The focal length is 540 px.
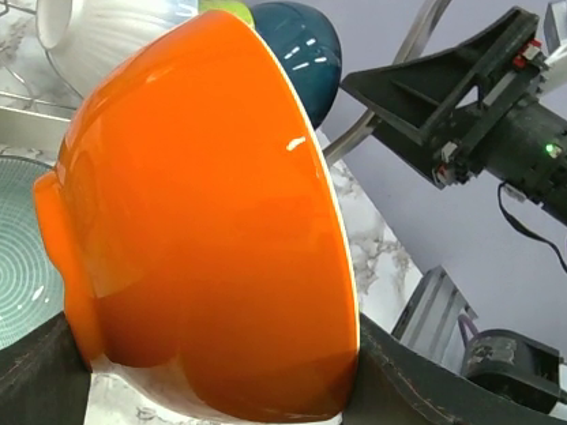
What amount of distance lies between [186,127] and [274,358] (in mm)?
51

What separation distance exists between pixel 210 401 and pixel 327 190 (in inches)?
2.18

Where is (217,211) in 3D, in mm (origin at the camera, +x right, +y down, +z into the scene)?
(-13, 0, 104)

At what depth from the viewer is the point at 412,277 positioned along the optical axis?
713 mm

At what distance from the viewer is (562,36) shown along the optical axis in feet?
1.27

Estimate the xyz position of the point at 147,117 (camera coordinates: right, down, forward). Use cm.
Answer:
(-2.8, -1.9, 11.0)

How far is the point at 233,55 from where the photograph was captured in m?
0.11

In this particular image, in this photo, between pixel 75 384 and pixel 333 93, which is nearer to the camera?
pixel 75 384

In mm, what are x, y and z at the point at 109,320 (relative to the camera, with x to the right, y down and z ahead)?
(-40, 25, 118)

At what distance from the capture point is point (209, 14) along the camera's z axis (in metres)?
0.13

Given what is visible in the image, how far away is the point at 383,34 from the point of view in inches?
27.67

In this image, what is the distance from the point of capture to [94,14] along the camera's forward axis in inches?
11.98

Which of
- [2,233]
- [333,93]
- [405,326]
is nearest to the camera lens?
[2,233]

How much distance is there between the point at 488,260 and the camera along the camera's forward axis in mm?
740

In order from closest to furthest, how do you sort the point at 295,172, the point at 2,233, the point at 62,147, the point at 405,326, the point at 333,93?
the point at 295,172, the point at 62,147, the point at 2,233, the point at 333,93, the point at 405,326

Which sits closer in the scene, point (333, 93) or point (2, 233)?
point (2, 233)

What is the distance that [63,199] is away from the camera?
0.12m

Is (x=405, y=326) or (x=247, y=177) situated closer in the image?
(x=247, y=177)

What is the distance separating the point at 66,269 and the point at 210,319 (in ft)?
0.12

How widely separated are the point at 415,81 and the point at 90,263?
311mm

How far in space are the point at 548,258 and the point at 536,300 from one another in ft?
0.20

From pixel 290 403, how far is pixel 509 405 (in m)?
0.05

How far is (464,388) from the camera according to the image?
0.09 metres
